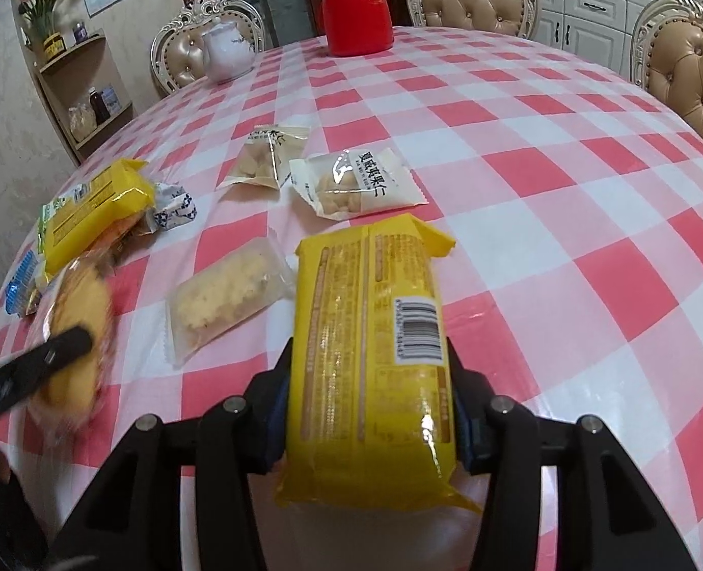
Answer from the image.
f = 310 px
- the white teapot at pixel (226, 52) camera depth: 489 millimetres
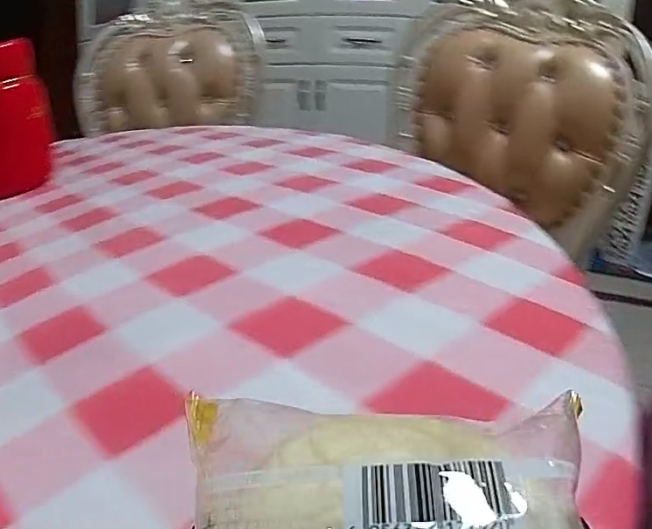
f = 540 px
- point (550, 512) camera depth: 80 millimetres
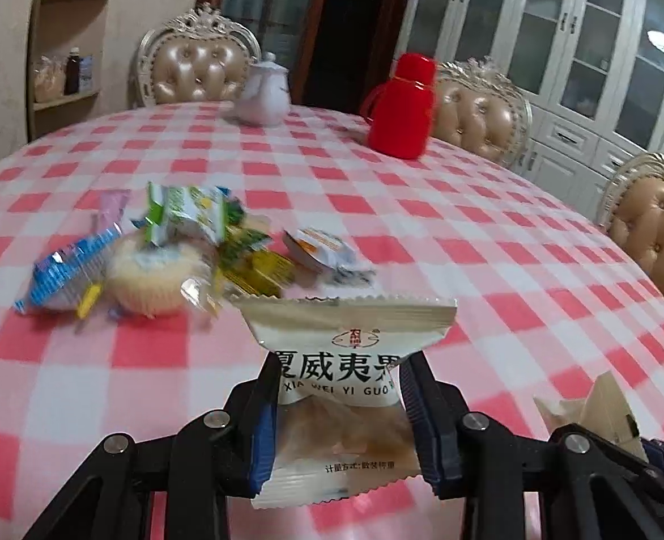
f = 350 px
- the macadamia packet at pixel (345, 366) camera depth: 92 millimetres
